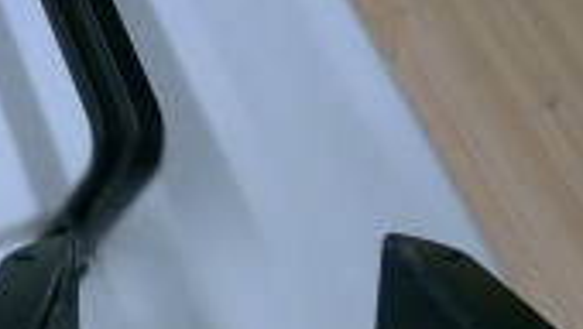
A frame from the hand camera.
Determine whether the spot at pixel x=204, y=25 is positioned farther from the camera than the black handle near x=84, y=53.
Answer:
Yes.
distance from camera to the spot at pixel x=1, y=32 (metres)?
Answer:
Along the camera's viewing axis, the spot at pixel x=1, y=32 is 0.191 meters out.
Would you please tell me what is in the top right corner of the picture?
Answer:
A light brown wooden surface
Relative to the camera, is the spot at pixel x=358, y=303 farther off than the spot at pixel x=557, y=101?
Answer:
No.
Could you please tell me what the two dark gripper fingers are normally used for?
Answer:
They are used for grasping and holding objects.
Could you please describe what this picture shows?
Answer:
A close view of a smooth white surface with a bent black bar at the left, a light wooden surface at the upper right, and two dark gripper fingers at the bottom edge.
